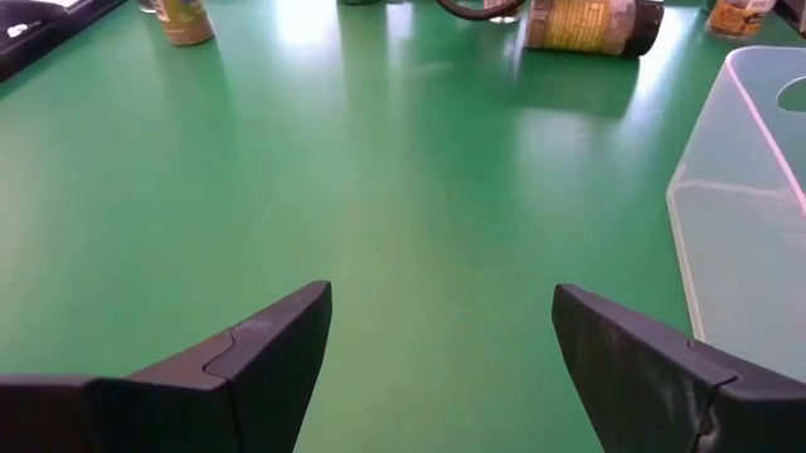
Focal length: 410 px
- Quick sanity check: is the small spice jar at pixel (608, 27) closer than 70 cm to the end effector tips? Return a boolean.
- true
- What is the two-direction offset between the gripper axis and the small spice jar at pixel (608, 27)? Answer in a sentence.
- In the gripper frame, pointing the fingers straight at the small spice jar at pixel (608, 27) calls for a shift of 15.6 cm right and 10.0 cm up.
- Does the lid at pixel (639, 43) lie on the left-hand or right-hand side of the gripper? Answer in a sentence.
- The lid at pixel (639, 43) lies to the gripper's right.
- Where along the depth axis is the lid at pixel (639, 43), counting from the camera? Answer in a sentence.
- The distance between the lens and the lid at pixel (639, 43) is 33.7 cm.
